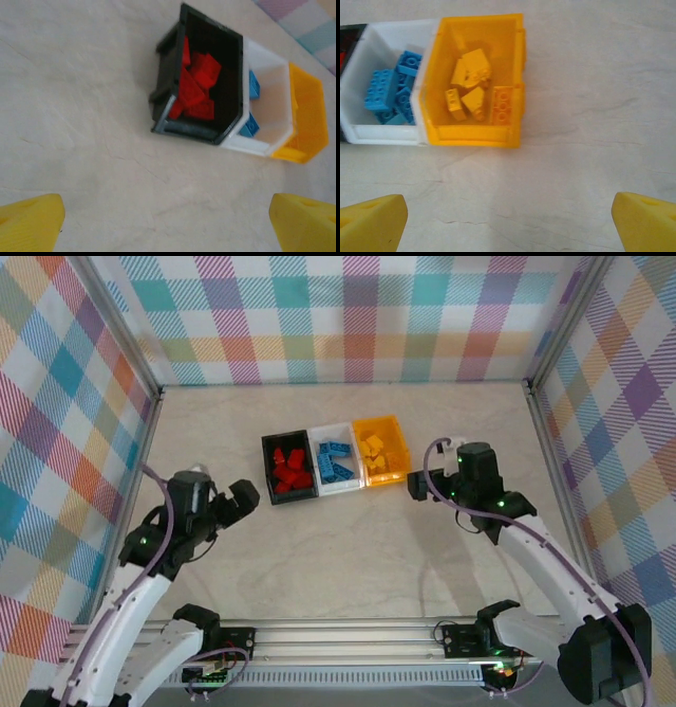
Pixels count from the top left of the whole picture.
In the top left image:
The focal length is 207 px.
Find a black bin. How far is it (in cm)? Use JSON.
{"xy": [167, 89], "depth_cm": 26.2}
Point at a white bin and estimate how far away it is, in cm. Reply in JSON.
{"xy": [273, 100], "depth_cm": 38.7}
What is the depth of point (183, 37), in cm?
27.3
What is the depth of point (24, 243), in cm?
6.8
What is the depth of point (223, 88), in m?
0.335
